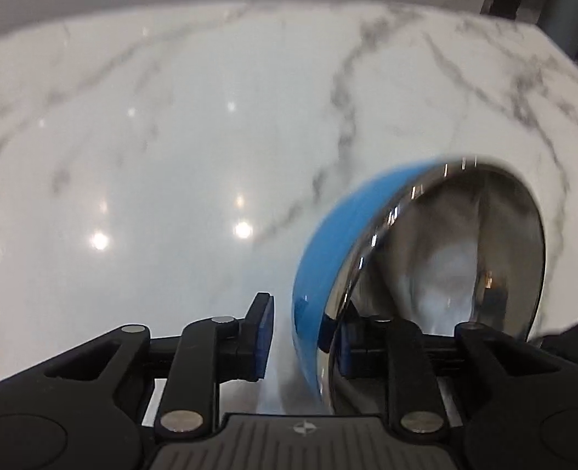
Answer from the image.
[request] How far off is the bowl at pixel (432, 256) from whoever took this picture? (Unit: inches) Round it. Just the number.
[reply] 7
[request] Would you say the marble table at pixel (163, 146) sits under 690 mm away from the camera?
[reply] yes
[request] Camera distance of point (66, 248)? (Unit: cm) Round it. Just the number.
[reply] 22
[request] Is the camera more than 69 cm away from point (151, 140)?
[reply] no
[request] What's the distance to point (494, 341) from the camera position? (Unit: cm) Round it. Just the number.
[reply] 9
